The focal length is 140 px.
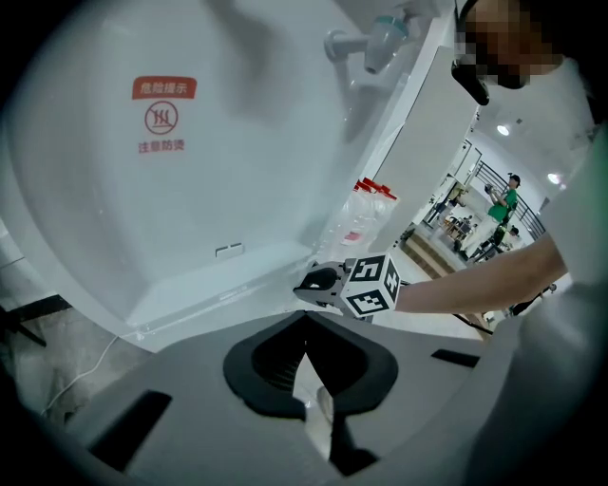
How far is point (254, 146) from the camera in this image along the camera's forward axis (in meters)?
0.092

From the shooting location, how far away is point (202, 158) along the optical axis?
0.243ft

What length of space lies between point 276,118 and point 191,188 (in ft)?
0.260

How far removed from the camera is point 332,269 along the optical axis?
0.981ft

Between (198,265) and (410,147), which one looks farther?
(410,147)

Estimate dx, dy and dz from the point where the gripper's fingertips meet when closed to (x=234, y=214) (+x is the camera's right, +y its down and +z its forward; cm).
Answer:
(-7.1, -7.7, 1.1)

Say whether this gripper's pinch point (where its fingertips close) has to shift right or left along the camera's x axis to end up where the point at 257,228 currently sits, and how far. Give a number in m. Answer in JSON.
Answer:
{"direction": "left", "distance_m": 0.058}

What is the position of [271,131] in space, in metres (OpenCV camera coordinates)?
(-0.024, -0.082, 0.091)

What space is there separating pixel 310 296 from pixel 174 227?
249 mm

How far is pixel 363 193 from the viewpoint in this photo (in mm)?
652

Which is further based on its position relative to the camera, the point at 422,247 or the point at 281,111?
the point at 422,247

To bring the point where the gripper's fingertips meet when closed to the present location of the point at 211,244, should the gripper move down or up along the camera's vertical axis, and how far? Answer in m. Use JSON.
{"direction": "up", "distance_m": 0.049}

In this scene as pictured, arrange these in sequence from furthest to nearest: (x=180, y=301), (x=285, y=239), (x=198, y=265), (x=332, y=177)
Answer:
(x=285, y=239) > (x=332, y=177) > (x=198, y=265) > (x=180, y=301)

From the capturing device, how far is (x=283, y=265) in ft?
0.623

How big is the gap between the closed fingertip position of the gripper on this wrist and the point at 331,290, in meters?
0.159

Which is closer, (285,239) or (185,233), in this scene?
(185,233)

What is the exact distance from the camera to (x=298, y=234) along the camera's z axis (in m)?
0.215

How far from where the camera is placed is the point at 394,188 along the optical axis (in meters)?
0.915

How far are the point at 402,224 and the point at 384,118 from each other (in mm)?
1032

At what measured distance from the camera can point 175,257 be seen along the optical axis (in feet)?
0.339

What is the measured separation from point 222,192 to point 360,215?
27.10 inches

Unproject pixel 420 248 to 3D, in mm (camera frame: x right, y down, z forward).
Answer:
(1470, 105, 1522)

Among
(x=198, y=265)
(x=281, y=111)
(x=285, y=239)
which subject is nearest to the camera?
(x=281, y=111)

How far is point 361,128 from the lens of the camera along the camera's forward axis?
12.7 centimetres

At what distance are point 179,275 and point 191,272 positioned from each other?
13 mm

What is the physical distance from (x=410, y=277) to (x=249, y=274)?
1487 mm

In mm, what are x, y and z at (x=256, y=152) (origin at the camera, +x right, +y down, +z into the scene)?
(-36, -67, 97)
